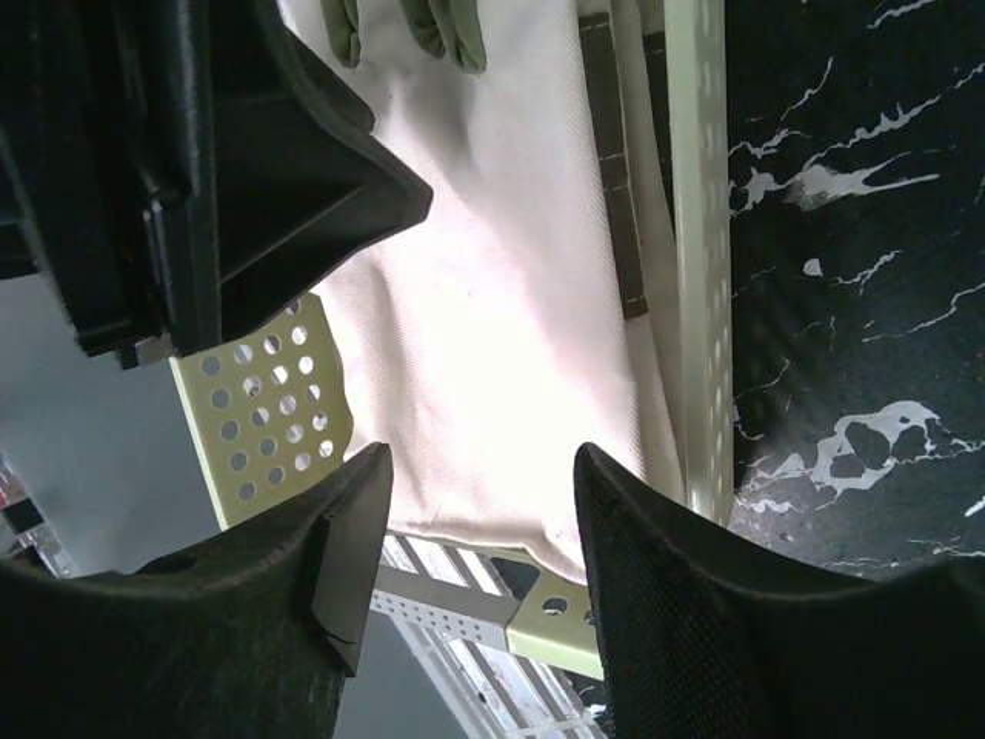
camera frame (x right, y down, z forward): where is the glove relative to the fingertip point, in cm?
-1.1, -10.9, 0.4
